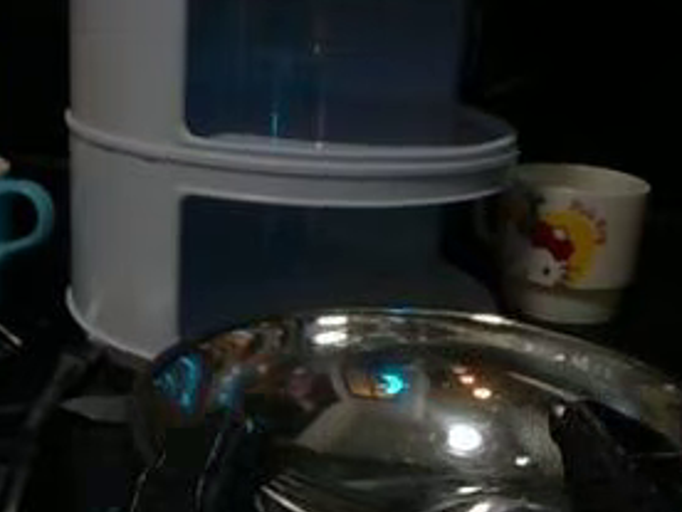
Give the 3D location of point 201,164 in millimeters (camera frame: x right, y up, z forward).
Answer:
(-63, 41, 452)

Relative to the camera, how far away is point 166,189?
46.0cm

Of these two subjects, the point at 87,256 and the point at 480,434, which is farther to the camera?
the point at 87,256

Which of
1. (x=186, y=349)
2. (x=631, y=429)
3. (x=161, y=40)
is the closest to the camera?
(x=631, y=429)

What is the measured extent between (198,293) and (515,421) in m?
0.215

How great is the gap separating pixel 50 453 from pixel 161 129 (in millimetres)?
150

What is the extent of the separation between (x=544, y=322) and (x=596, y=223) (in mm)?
67

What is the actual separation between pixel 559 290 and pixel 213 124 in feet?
0.801

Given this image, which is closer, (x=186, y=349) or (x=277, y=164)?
(x=186, y=349)

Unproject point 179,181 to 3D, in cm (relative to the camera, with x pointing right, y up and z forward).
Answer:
(-7.4, 3.4, 45.7)

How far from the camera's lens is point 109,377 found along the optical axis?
0.481m

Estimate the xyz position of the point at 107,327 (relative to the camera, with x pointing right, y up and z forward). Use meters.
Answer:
(-0.116, -0.036, 0.499)

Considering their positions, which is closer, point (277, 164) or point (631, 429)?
point (631, 429)

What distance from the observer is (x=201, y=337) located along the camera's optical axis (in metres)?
0.314

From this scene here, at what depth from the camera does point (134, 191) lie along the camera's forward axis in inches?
18.50

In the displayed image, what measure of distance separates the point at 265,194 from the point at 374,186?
0.051 metres

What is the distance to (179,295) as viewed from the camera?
18.67 inches

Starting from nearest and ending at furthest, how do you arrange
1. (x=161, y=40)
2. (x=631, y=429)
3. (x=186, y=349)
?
(x=631, y=429), (x=186, y=349), (x=161, y=40)

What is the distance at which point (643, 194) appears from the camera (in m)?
0.597

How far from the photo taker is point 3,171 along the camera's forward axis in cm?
55.6

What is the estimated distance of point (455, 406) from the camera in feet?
1.045

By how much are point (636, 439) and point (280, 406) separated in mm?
213

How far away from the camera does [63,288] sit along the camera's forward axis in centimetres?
57.7
